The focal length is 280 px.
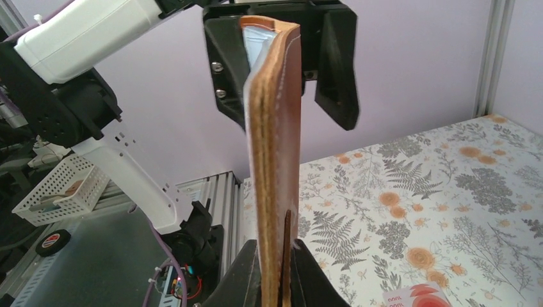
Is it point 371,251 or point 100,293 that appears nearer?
point 371,251

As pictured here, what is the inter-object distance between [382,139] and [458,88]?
0.752 ft

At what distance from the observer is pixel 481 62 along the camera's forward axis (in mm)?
686

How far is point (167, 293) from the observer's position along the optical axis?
53.2 centimetres

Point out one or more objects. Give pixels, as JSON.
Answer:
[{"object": "leather", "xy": [275, 128]}]

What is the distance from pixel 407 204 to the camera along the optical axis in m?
0.562

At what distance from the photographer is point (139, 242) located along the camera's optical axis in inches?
26.30

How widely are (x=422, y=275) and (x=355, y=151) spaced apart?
1.219ft

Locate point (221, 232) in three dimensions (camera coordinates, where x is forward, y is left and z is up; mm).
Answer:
(618, 116, -172)

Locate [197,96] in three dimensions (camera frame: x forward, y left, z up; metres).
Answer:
(0.685, 0.187, 0.149)

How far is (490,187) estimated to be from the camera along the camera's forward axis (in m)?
0.542

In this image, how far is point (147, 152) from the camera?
2.504ft

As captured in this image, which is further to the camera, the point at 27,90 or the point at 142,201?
the point at 142,201

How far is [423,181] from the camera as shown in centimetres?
59.9

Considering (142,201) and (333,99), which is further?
(142,201)

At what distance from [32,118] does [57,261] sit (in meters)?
0.542

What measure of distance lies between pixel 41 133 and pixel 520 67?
0.916 metres

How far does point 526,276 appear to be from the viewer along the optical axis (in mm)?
403
